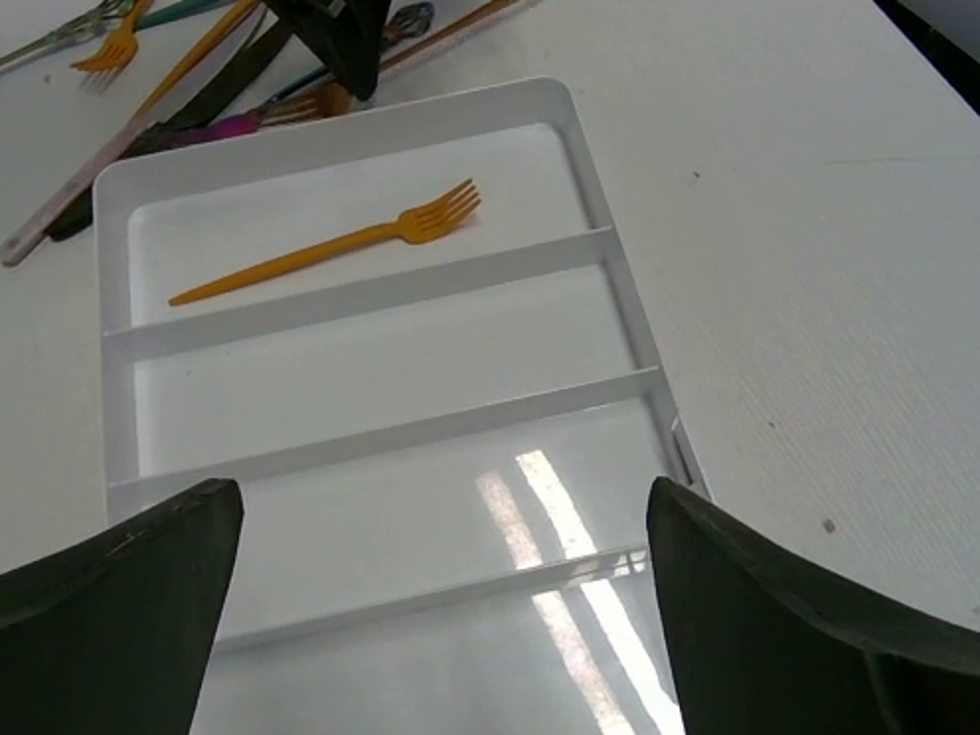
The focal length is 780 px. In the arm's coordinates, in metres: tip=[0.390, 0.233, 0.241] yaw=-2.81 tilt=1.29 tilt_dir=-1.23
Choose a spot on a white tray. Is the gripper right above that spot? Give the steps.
White tray: pixel (441, 421)
Going straight down, the gripper lands at: (472, 643)
Gap right in the image ≈ -0.016 m
Gap up in the image ≈ 0.104 m
Image right, in the arm's axes = (cos(yaw), sin(yaw)) = (cos(-2.81), sin(-2.81)) = (-0.946, -0.326)
Image up, in the arm's axes = (-sin(yaw), cos(yaw)) = (0.326, -0.946)
Move = gap right * image right + gap up * image up = -0.016 * (-0.946, -0.326) + 0.104 * (0.326, -0.946) = (0.049, -0.093) m
Goal = tip + move = (0.390, 0.233) + (0.049, -0.093) = (0.439, 0.140) m
Distance to move = sqrt(0.049^2 + (-0.093)^2) = 0.105 m
Lined up (within 0.02 m)? 0.105 >= 0.02, so no
